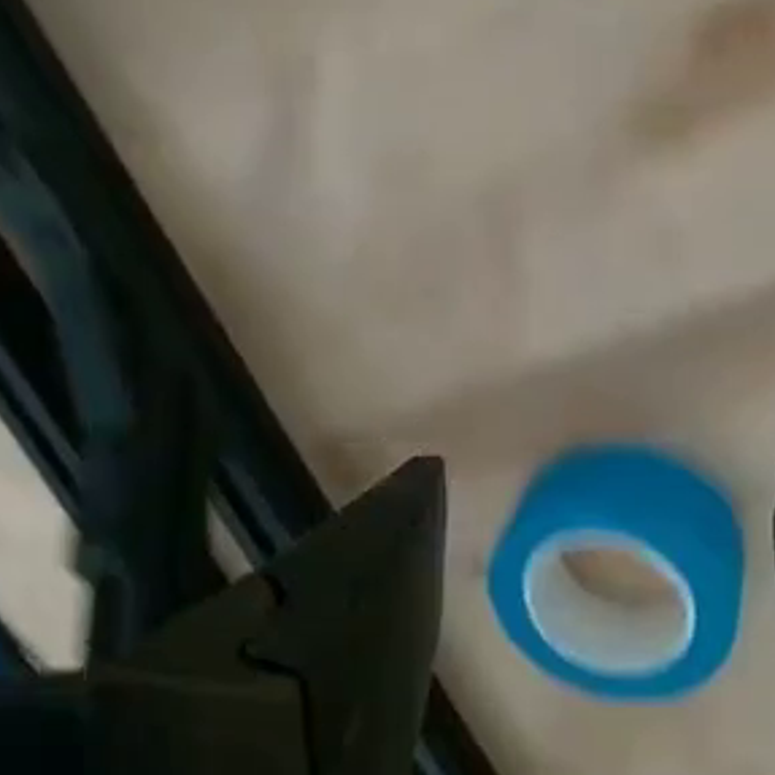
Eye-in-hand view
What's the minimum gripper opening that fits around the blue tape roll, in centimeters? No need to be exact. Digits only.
6
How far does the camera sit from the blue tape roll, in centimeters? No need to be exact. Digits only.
22
